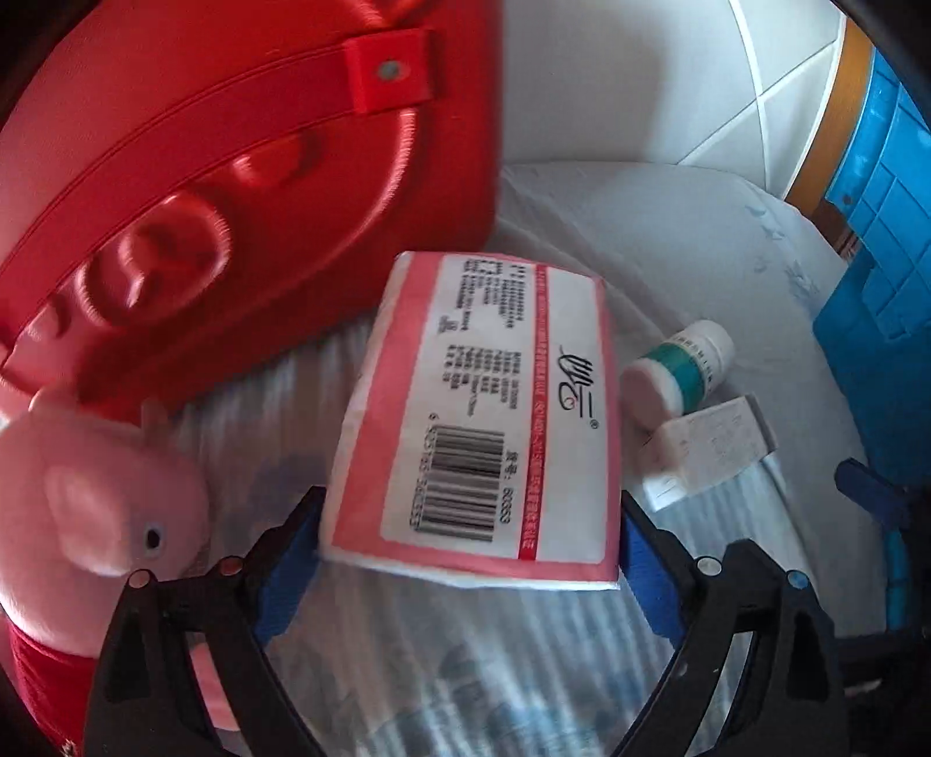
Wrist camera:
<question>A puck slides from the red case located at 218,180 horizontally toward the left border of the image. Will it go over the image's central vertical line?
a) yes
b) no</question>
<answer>b</answer>
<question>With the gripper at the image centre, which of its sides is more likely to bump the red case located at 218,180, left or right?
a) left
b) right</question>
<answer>a</answer>
